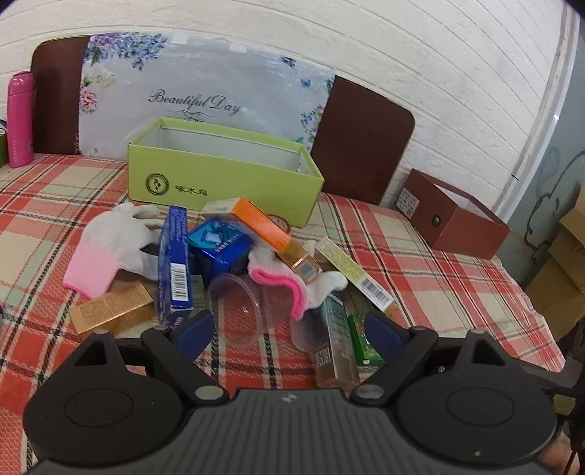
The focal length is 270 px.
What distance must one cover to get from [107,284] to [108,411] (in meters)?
0.218

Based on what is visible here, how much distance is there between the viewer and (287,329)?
0.889 ft

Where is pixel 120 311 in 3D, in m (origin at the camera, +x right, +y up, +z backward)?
(-0.144, -0.055, -0.196)

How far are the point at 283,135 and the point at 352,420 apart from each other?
508 millimetres

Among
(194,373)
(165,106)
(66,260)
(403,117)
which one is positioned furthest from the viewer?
(403,117)

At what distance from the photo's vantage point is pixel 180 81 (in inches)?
15.31

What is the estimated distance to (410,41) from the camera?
40.8 cm

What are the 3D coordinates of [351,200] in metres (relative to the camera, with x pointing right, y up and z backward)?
(0.138, 0.104, -0.582)

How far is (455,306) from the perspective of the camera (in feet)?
1.295

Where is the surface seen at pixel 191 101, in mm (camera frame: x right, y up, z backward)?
(-177, 263, -417)

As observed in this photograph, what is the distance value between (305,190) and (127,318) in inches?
11.11

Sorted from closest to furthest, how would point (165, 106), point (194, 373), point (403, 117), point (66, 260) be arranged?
point (194, 373), point (66, 260), point (165, 106), point (403, 117)

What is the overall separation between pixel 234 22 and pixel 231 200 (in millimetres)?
376

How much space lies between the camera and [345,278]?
1.005 feet

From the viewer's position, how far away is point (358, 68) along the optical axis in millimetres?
443

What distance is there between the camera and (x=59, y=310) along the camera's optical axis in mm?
188

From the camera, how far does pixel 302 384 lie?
0.733 feet

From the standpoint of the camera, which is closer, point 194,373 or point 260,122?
point 194,373

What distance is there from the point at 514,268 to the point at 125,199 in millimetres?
1475

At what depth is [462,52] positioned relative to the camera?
419 mm

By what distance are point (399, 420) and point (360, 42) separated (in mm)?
582

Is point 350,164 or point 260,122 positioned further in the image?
point 350,164

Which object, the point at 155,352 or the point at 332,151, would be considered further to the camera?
the point at 332,151
